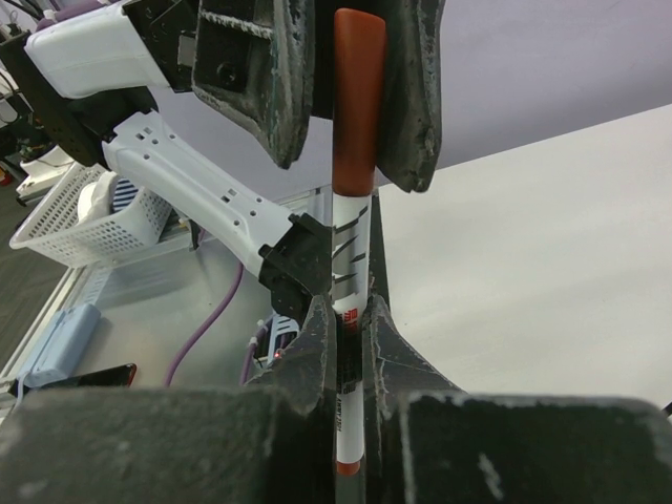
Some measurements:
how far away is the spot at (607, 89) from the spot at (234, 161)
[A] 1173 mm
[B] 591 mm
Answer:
B
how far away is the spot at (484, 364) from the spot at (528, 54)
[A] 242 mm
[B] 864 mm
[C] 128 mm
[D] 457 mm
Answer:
D
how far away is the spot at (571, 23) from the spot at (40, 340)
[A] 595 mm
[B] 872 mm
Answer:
B
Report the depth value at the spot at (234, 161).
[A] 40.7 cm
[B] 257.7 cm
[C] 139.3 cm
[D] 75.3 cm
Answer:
D
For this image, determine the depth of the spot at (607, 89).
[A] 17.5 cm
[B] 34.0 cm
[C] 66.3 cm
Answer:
C
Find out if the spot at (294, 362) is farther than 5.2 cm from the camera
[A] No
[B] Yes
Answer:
B
